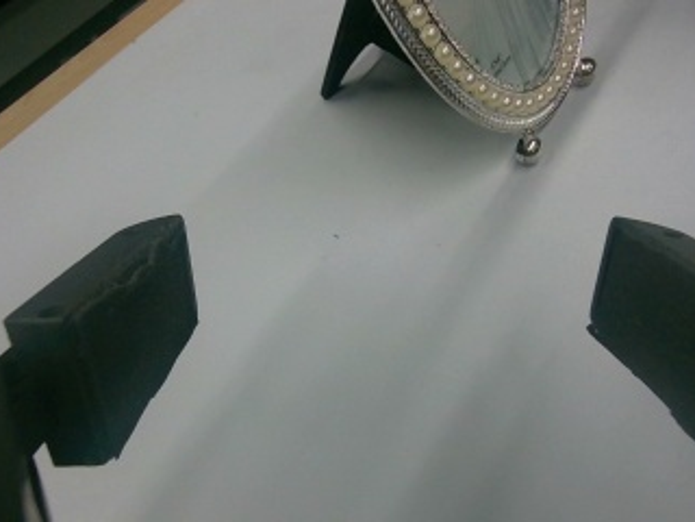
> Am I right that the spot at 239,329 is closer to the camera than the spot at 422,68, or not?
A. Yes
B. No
B. No
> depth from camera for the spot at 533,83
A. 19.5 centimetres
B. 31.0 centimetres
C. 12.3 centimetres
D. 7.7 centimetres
A. 19.5 centimetres
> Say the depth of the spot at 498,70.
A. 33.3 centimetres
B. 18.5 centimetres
B. 18.5 centimetres
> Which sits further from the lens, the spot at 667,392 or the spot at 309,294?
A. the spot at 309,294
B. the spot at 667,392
A. the spot at 309,294
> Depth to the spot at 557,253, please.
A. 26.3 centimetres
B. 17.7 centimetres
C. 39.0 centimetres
B. 17.7 centimetres
